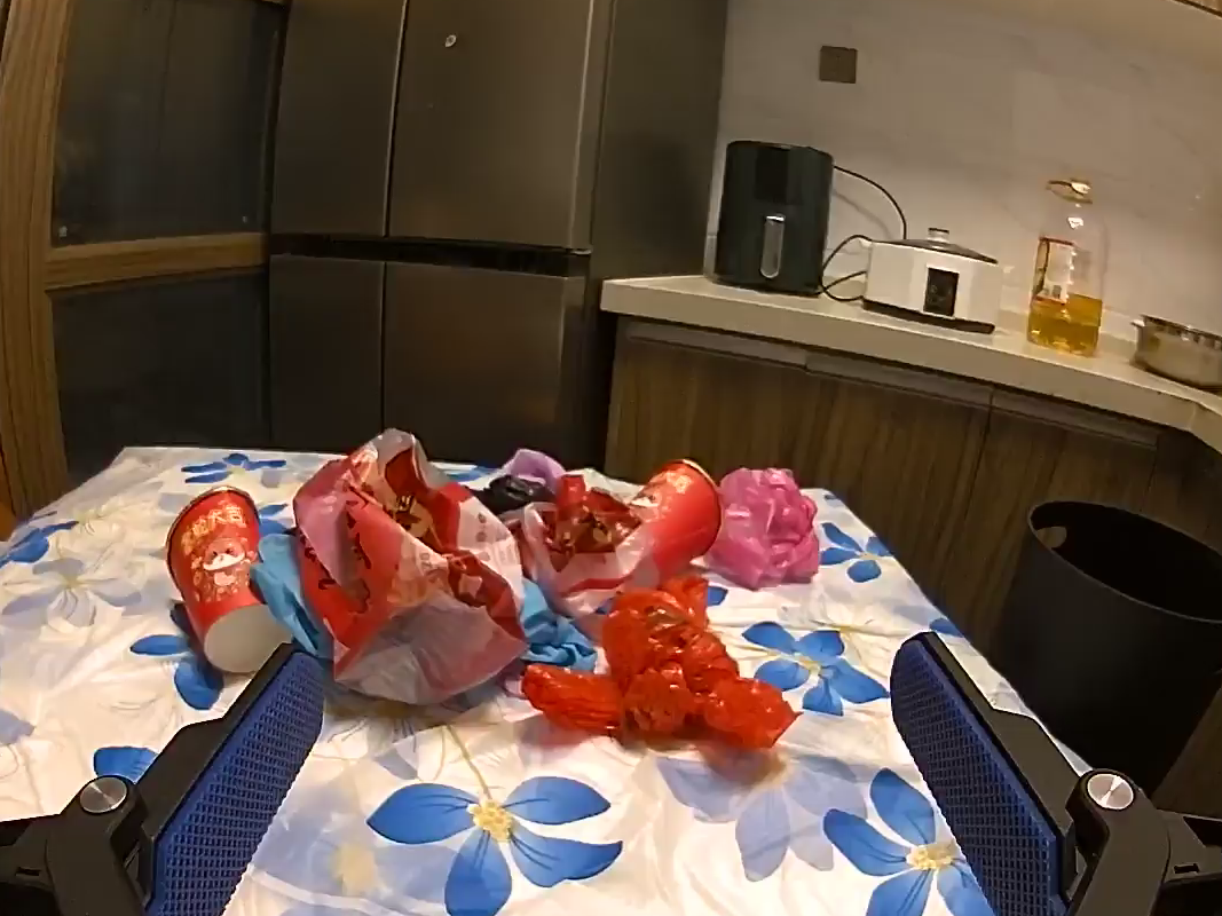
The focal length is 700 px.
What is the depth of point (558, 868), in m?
0.250
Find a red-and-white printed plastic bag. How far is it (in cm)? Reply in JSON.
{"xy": [409, 571], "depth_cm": 29.1}
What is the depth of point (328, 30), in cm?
107.1
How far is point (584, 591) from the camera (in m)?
0.379
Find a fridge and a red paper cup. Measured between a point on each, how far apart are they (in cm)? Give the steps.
Fridge: at (498, 132), depth ≈ 99.0 cm
Red paper cup: at (683, 508), depth ≈ 46.4 cm
Difference across the image ≈ 57.9 cm
Depth difference = 99.0 − 46.4 = 52.6 cm
Straight-line distance = √(difference across the image² + depth difference²) = √(57.9² + 52.6²) = 78.2 cm
